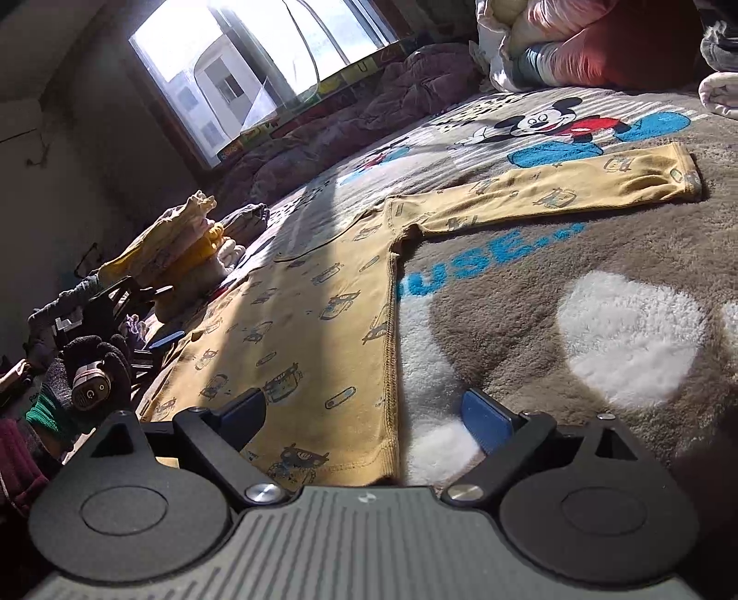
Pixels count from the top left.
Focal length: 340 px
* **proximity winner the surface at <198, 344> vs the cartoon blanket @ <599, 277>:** The cartoon blanket @ <599, 277>
